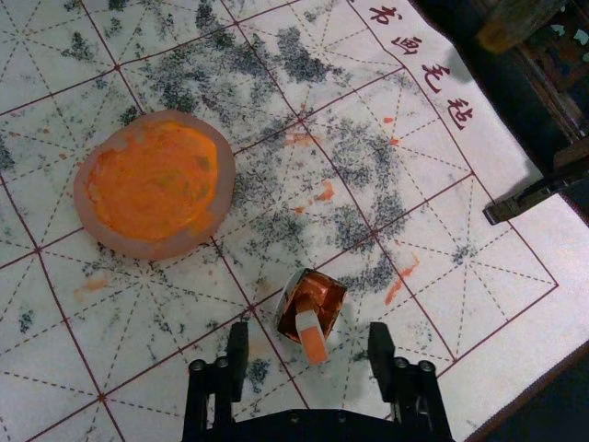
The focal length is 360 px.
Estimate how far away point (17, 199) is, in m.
0.232
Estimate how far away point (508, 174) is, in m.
0.282
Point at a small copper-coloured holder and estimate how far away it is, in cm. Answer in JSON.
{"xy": [307, 284], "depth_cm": 19.4}
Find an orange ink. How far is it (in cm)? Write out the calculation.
Pixel: (150, 189)
Edge pixels: (91, 171), (216, 188)
Size in pixels = √((216 − 91)² + (188 − 171)²) = 126 px
Actual size ≈ 7.9 cm
Depth = focal length × actual size ÷ size in pixels = 360 × 7.9 ÷ 126 = 22.6 cm
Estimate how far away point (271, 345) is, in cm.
22.8
